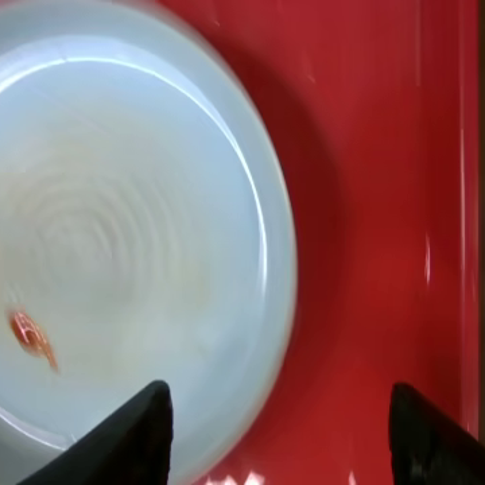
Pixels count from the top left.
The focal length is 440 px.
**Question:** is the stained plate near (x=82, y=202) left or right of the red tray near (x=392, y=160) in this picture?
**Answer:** Left

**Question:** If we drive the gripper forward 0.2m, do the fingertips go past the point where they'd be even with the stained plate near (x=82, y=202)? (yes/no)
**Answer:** Yes

